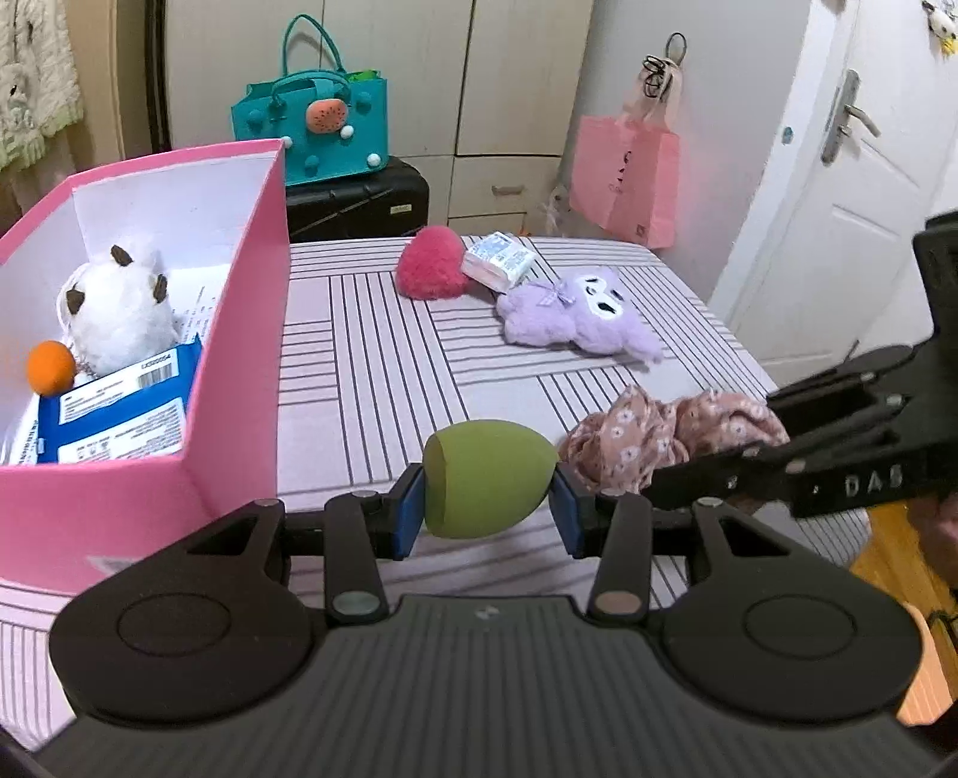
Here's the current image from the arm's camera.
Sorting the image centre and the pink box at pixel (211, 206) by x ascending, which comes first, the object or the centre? The object
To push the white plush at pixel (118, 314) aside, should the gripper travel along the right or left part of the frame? Left
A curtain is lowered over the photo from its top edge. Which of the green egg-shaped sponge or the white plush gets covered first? The white plush
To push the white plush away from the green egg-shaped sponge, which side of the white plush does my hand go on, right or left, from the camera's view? Right
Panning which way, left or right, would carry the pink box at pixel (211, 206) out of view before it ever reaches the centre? Right
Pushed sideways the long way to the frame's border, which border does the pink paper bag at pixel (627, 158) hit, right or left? Left
